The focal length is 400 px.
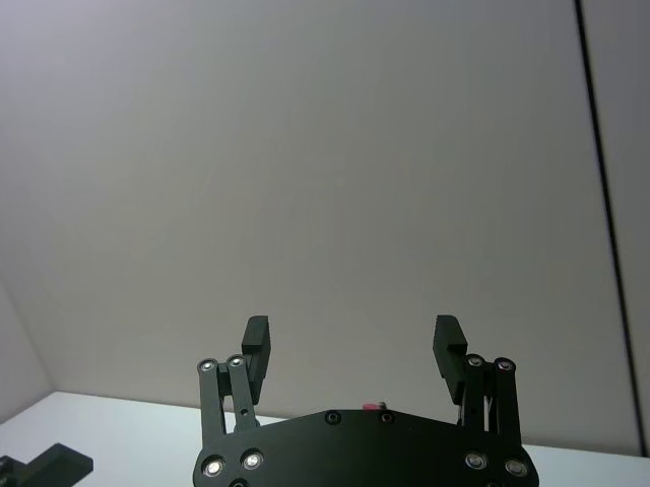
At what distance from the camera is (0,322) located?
71.4 centimetres

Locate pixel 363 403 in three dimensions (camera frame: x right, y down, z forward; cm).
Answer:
(4.1, 18.3, 45.4)

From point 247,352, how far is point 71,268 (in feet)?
1.946

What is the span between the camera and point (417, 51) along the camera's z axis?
0.313 meters

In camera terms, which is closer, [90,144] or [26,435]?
[90,144]

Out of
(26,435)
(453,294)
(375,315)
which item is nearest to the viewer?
(453,294)

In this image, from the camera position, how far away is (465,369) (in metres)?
0.143

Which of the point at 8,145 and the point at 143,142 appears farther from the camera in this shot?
the point at 8,145

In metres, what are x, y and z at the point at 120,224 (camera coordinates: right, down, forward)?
(-0.276, -0.025, 0.532)

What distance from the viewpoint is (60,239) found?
60.4 centimetres

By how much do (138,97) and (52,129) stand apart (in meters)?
0.172

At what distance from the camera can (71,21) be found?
449 millimetres

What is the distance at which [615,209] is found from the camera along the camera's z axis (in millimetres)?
288

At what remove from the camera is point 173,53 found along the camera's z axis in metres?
0.407

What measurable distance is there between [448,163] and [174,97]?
29.5 centimetres

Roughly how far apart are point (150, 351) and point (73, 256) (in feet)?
0.615

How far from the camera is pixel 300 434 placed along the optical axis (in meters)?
0.115

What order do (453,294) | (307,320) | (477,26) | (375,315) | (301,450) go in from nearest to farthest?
(301,450)
(477,26)
(453,294)
(375,315)
(307,320)

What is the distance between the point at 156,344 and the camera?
0.589 m

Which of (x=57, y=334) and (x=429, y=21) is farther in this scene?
(x=57, y=334)

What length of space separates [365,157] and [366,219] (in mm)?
58

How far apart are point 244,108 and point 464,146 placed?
21.4cm

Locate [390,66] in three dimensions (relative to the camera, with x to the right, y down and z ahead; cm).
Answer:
(5.2, -14.5, 32.5)
